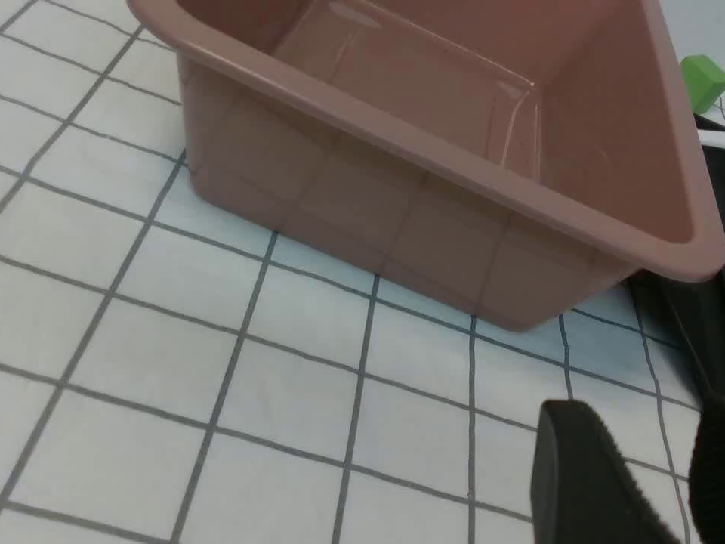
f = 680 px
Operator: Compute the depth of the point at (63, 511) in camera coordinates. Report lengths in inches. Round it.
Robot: 8 in.
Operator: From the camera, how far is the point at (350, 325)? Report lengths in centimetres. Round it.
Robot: 28 cm.
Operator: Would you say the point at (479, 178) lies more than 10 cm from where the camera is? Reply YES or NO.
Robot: YES.
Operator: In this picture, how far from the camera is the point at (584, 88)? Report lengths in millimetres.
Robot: 421 mm.
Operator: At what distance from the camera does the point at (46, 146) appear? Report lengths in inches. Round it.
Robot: 11 in.
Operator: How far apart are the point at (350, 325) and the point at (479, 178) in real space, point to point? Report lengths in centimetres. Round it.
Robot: 9 cm.
